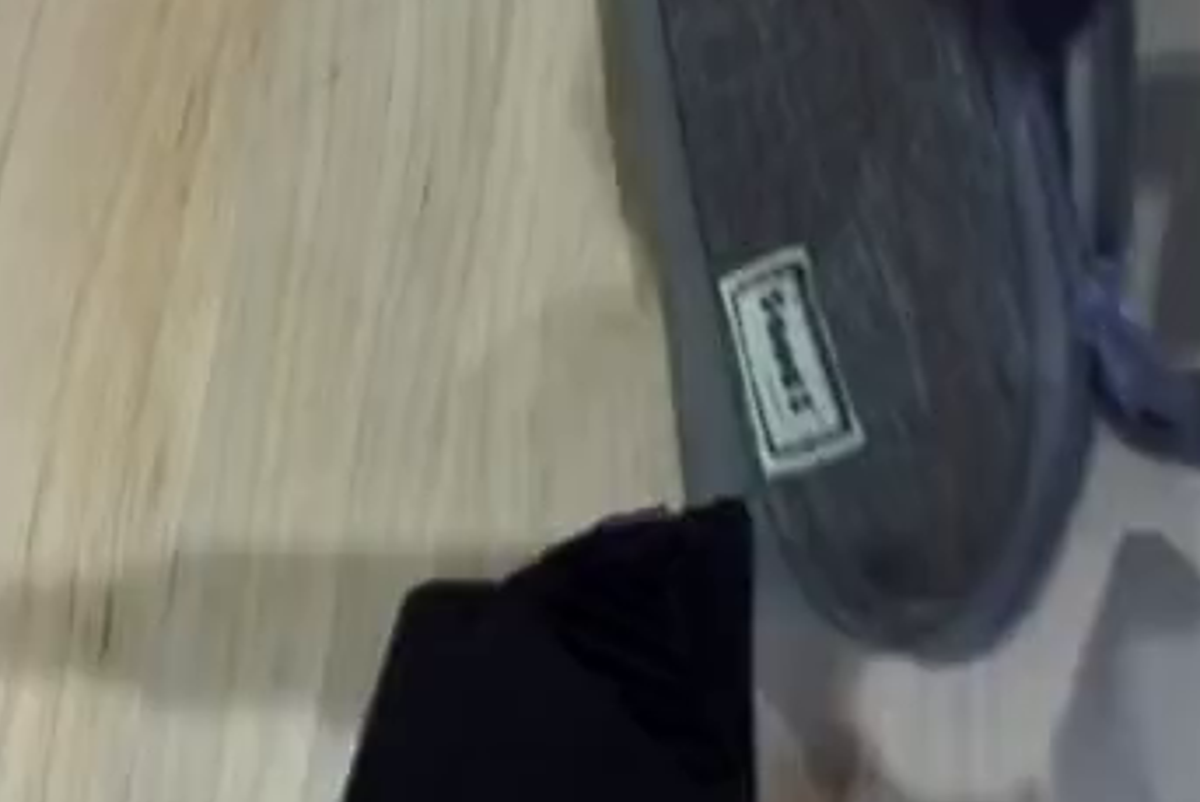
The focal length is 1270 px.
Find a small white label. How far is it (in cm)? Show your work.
Location: (795, 393)
Endpoints: (754, 262), (816, 463)
Apparent span = √((816 − 754)² + (463 − 262)²) = 210 px
Real span ≈ 3.7 cm
Depth = focal length × real span / apparent span = 1270 × 3.7 / 210 = 22.4 cm
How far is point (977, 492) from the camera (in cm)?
19.8
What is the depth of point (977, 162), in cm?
18.7
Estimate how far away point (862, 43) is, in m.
0.202
